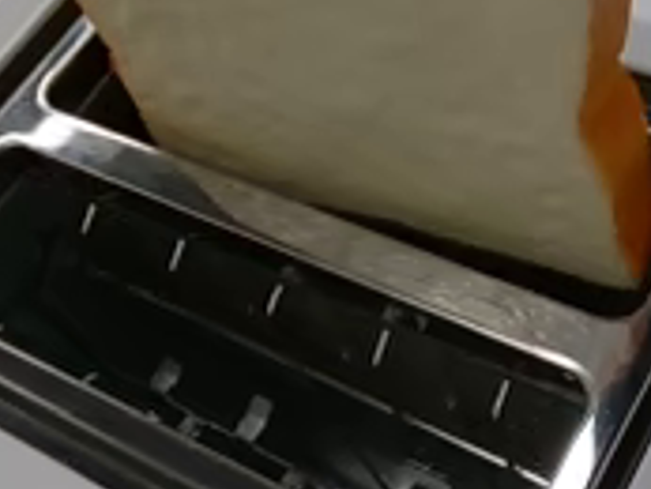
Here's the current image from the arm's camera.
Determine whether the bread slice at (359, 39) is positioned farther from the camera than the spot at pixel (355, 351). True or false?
false
